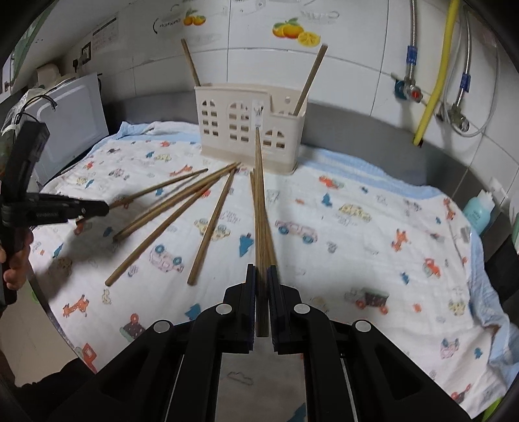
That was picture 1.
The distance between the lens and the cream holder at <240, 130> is 12.3 inches.
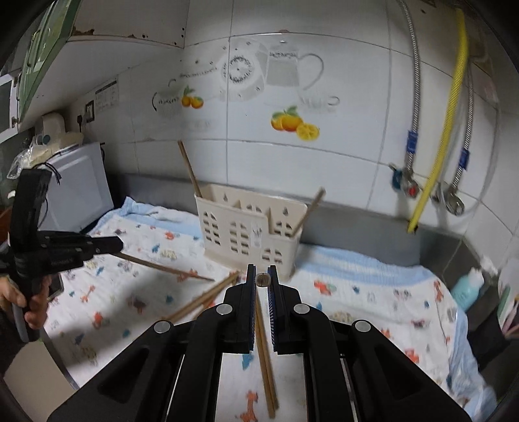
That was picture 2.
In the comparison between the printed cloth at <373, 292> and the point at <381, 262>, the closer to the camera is the printed cloth at <373, 292>.
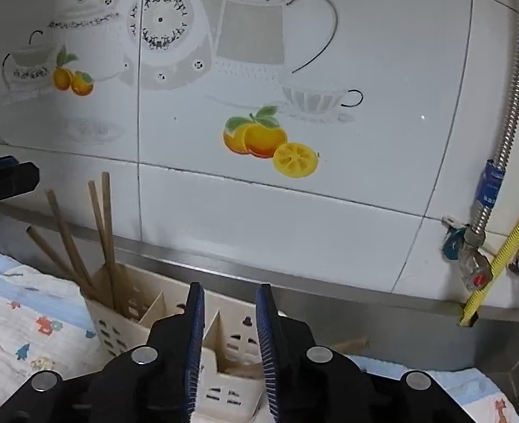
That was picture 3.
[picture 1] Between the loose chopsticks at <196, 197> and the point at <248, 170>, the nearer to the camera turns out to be the loose chopsticks at <196, 197>.
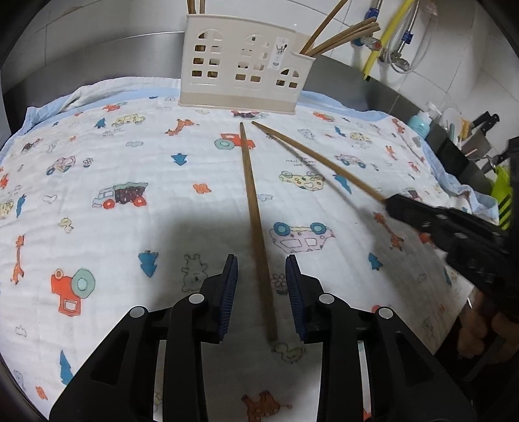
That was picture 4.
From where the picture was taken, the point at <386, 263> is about 6.3 inches away.
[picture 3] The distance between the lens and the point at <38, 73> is 12.8 inches.
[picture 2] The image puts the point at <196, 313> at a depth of 11.9 inches.
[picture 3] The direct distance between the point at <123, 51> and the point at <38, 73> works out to 5.4 inches.
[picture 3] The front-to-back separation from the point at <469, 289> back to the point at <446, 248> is 2.3 inches.
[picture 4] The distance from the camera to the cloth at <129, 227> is 4.9 inches.
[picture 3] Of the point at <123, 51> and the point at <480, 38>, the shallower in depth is the point at <480, 38>.
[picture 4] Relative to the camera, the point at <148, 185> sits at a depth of 6.0 inches.
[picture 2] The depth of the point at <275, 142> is 15.6 inches.
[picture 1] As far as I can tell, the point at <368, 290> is 7.7 inches from the camera.
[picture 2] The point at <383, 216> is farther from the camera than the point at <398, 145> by 2.8 inches.
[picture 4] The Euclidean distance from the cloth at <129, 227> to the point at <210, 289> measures 3.4 inches.
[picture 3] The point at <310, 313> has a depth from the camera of 15.4 inches.
